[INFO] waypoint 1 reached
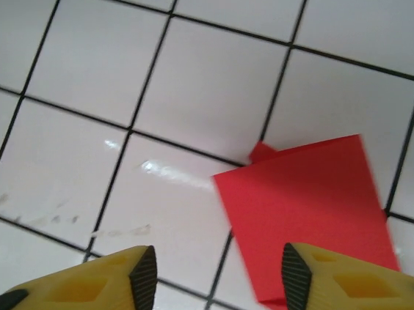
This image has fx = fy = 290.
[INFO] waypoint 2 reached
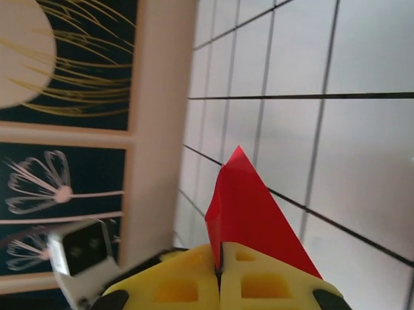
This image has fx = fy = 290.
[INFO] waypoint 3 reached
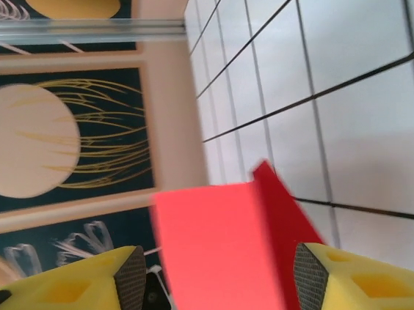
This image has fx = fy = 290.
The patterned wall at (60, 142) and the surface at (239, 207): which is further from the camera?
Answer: The patterned wall at (60, 142).
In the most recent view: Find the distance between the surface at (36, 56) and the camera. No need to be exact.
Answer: 676 millimetres.
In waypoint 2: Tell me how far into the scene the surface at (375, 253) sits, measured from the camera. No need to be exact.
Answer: 191 millimetres.
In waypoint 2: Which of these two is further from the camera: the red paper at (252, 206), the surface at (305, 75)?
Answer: The surface at (305, 75).
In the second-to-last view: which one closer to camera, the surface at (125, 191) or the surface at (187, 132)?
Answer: The surface at (187, 132).
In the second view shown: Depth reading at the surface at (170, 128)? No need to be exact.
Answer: 720 millimetres.
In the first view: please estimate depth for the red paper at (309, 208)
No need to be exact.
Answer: 184 millimetres.
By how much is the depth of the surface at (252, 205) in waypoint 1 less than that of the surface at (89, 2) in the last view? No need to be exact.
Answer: 414 millimetres.
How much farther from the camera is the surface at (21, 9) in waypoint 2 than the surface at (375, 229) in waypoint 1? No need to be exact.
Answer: 411 millimetres.
